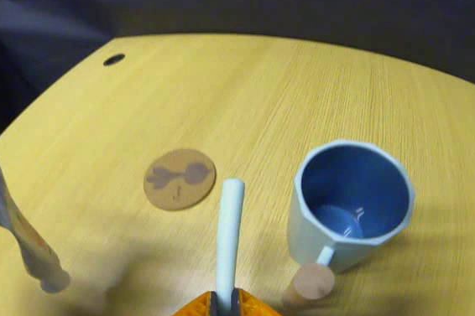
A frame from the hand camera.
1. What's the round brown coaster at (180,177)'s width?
87 mm
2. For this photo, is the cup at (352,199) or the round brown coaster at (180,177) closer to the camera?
The cup
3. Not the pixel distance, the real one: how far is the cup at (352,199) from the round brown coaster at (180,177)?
187 mm
